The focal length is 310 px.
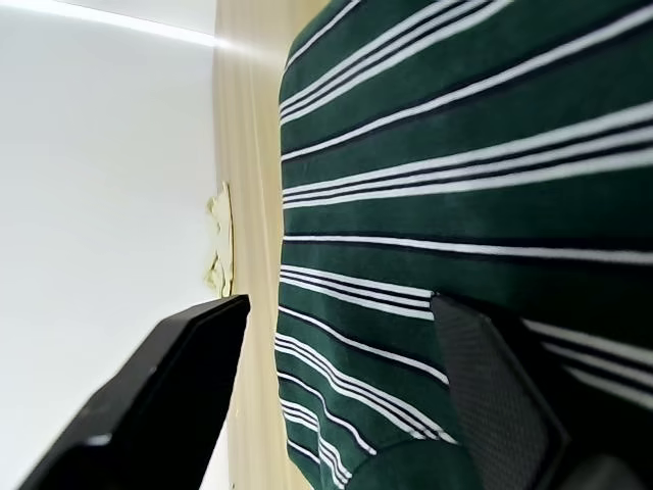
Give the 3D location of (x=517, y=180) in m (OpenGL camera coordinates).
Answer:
(0.054, 0.024, -0.090)

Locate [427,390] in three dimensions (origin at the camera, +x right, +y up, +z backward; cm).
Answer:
(3.6, -4.7, -11.6)

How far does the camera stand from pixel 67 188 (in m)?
0.536

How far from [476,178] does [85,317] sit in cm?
63.8

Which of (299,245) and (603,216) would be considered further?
(299,245)

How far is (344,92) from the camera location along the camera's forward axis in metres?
0.151

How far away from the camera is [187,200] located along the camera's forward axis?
630 millimetres

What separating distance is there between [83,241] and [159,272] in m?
0.129

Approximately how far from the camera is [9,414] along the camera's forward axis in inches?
18.32

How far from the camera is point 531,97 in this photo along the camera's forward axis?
0.282 feet

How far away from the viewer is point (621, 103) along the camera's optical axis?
6.9cm

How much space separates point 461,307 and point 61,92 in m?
0.777

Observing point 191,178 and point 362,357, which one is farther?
point 191,178

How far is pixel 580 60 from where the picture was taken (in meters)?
0.076

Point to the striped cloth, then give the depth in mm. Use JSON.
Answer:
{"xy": [459, 153], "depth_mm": 104}

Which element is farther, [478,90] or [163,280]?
[163,280]

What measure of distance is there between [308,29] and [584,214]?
0.585 feet

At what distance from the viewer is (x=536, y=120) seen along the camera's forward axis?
85 millimetres
